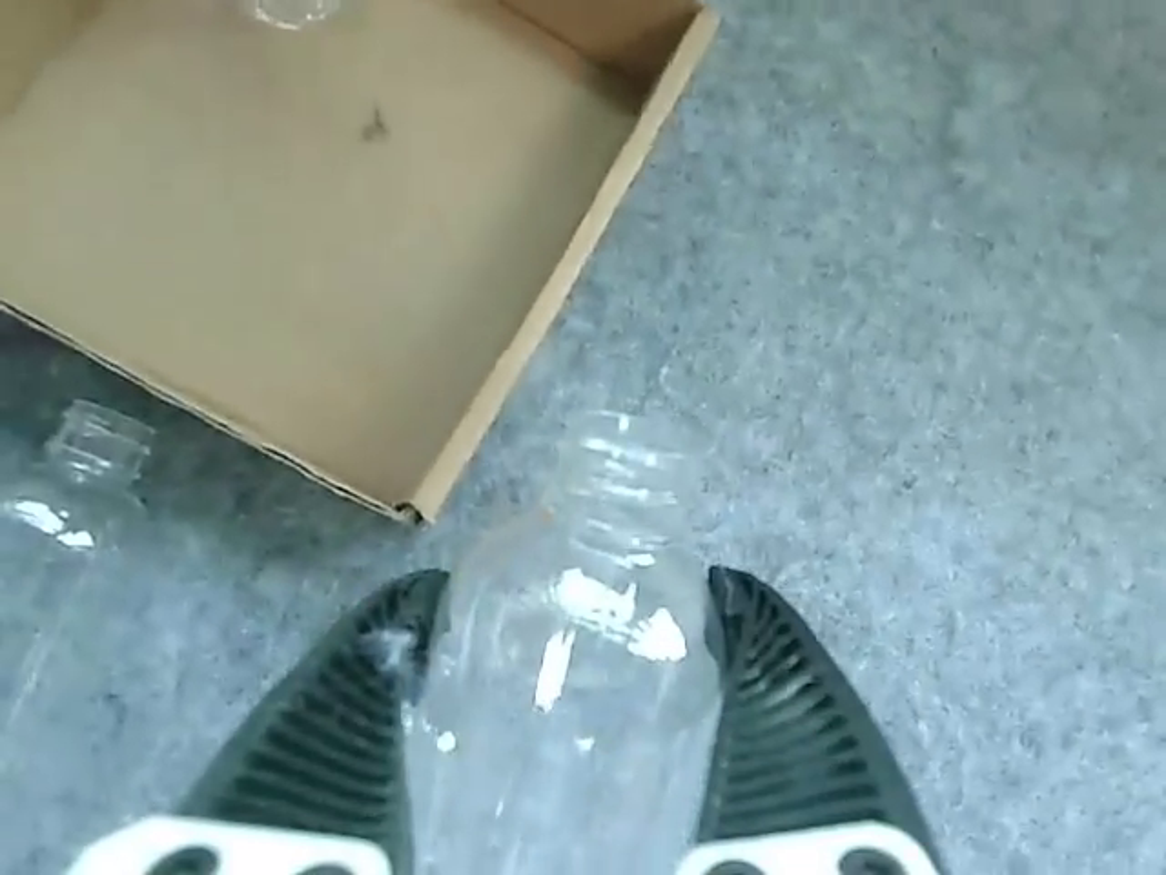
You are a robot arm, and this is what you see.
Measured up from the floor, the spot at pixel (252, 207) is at 0.000m.
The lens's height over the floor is 0.221m.
